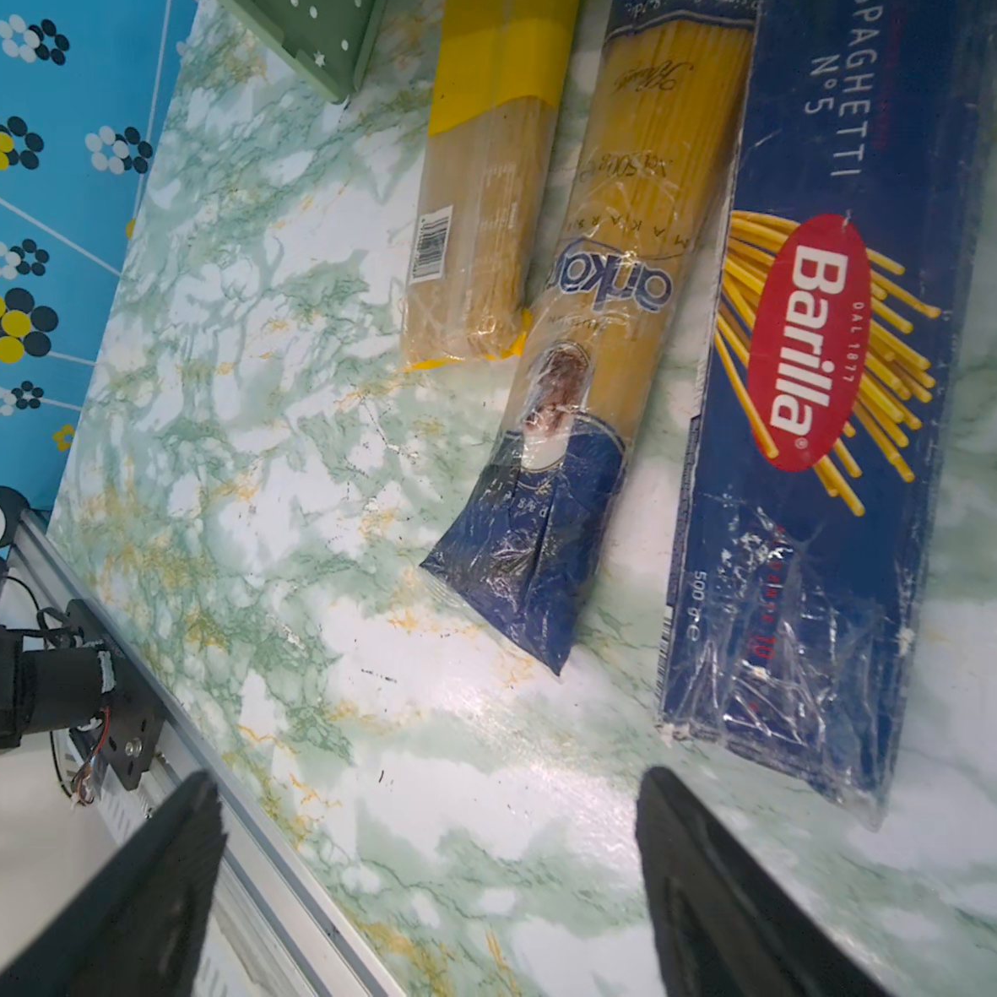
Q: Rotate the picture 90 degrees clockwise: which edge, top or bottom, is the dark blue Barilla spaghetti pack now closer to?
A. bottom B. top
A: A. bottom
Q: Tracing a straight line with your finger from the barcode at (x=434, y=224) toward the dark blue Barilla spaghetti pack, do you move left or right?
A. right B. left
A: A. right
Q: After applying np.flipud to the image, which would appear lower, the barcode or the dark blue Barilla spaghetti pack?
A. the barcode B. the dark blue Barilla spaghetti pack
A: A. the barcode
